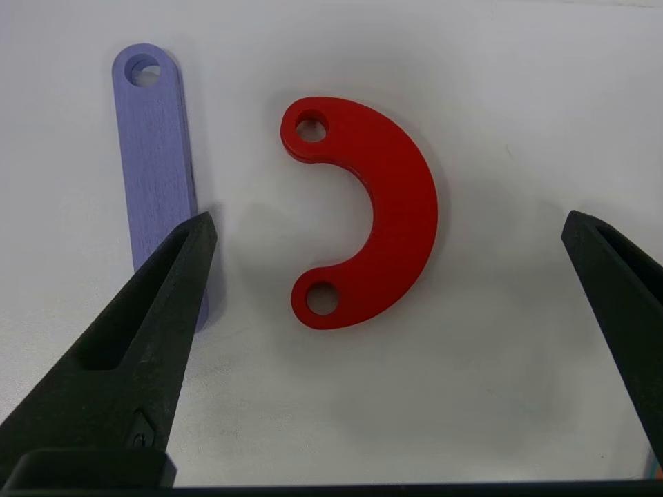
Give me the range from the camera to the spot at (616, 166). The depth of the spot at (616, 166) is 137 mm.
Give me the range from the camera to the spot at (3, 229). The depth of the spot at (3, 229) is 141 mm.
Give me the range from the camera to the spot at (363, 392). The depth of the spot at (363, 392) is 133 mm.
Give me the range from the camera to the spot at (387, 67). The depth of the spot at (387, 67) is 142 mm.
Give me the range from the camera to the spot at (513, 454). The depth of the spot at (513, 454) is 130 mm.
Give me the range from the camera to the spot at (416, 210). The depth of the spot at (416, 210) is 129 mm.
